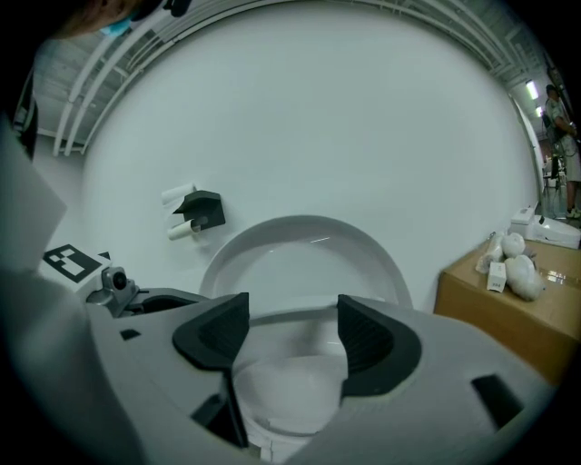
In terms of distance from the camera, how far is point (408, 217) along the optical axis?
14.04 inches

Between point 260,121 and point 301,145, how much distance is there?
165 mm

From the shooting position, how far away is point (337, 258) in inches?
8.17

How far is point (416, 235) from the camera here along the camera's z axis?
0.36m

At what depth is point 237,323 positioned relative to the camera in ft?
0.23

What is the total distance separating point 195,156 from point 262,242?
17.40 inches

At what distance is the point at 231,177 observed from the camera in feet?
1.28

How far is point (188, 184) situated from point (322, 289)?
0.45 m

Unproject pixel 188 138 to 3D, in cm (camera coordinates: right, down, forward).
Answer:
(-39.1, -33.5, 39.0)

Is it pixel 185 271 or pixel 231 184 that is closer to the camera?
pixel 231 184

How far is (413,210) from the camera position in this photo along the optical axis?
353 millimetres

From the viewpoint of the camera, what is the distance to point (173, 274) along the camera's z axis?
1.450 ft

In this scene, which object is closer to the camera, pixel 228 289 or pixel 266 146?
pixel 228 289

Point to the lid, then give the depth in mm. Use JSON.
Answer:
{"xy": [300, 254], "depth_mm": 212}

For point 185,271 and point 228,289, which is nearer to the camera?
point 228,289

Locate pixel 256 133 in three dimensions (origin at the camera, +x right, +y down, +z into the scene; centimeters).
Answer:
(-11.0, -29.4, 37.3)

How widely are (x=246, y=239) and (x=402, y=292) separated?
254 millimetres

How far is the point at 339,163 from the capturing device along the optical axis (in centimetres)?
36.2
